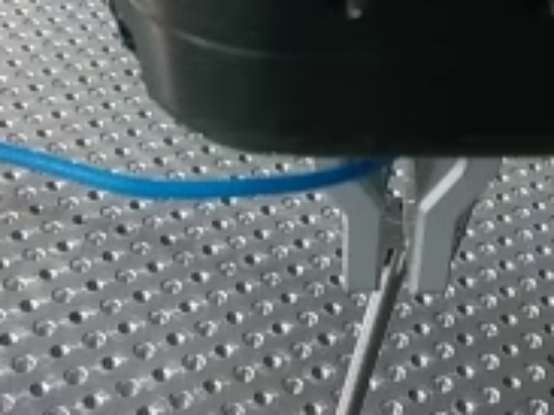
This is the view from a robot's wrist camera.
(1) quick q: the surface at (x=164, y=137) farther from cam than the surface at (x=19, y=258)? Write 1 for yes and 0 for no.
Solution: 1
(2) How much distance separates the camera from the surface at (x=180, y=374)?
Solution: 35.9 cm
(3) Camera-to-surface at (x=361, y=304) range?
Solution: 40.9 cm
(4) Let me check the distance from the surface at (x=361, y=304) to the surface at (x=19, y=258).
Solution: 14.9 cm
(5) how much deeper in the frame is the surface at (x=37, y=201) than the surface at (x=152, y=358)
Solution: 6.6 cm
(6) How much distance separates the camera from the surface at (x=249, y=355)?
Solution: 37.3 cm
